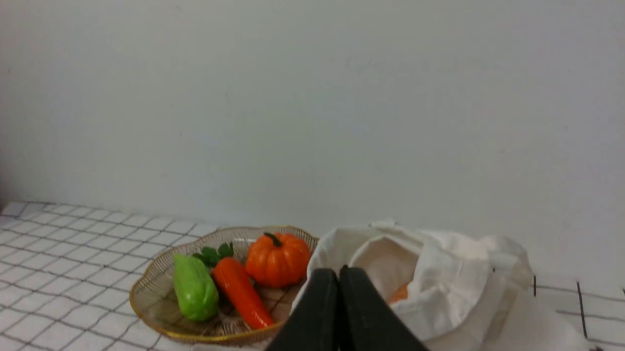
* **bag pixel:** (443, 291)
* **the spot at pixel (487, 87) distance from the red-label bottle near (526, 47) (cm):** no red-label bottle in view
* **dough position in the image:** dough not found
